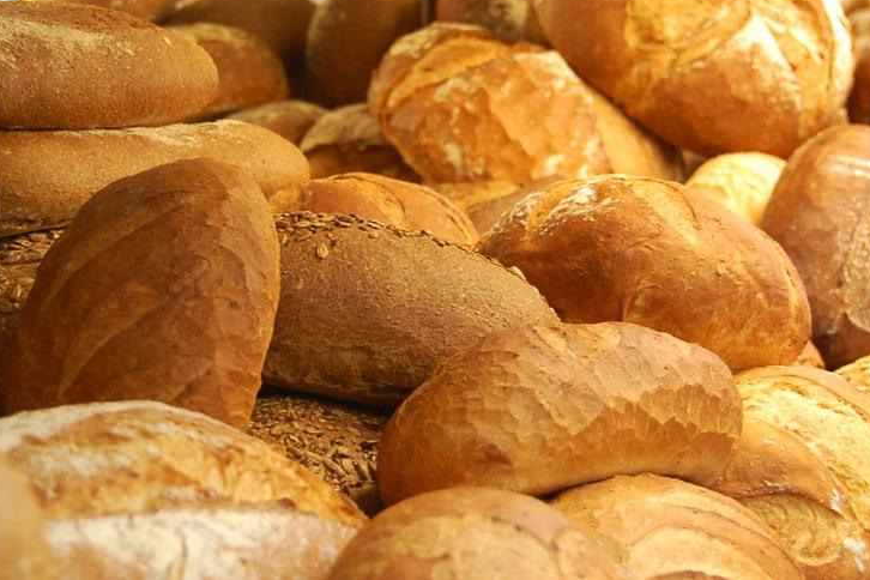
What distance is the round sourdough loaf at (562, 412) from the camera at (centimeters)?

Around 112.3 centimeters

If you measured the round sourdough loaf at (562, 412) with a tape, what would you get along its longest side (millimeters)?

Around 208 millimeters

